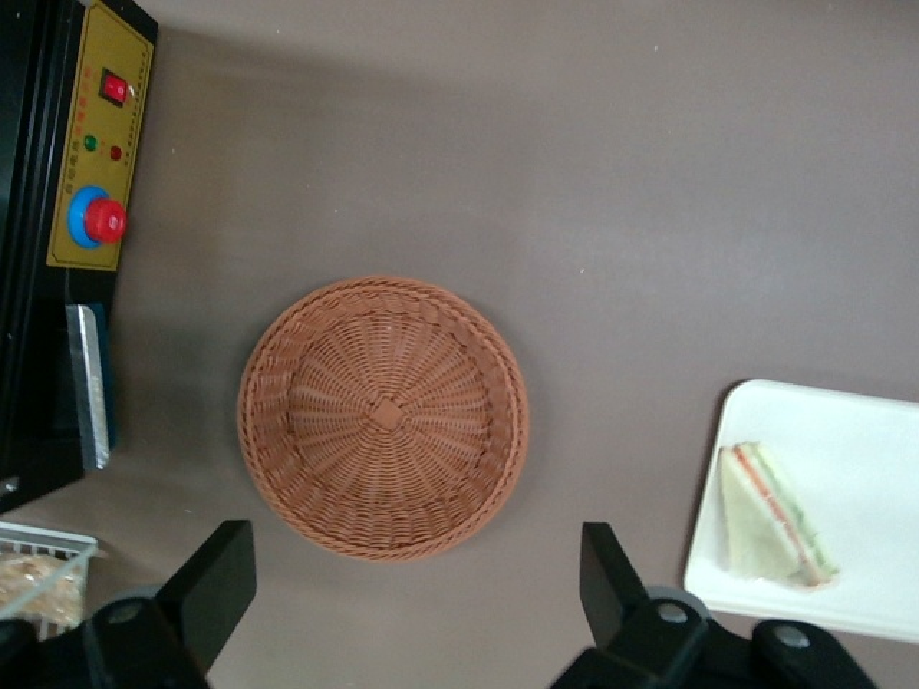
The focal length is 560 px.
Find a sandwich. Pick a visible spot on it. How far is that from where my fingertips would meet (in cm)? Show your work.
Where the fingertips would meet: pixel (422, 530), depth ~ 16.3 cm
Sandwich: pixel (773, 544), depth ~ 56.2 cm
Forward = object depth - fingertip depth = 56.2 - 16.3 = 39.9 cm
Right of the fingertips ~ 32.7 cm
Down from the fingertips ~ 14.3 cm
Straight-line distance = sqrt(forward**2 + right**2 + down**2) = sqrt(39.9**2 + 32.7**2 + 14.3**2) = 53.5 cm
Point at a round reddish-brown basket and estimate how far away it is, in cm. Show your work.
Location: (384, 416)
Opposite edges: (239, 418), (527, 418)
Size in pixels = 527 - 239 = 288 px
Physical size ~ 29.2 cm
Depth = focal length * physical size / size in pixels = 560 * 29.2 / 288 = 56.8 cm
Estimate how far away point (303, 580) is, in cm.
63.8
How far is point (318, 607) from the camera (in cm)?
64.1
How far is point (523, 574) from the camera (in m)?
0.63
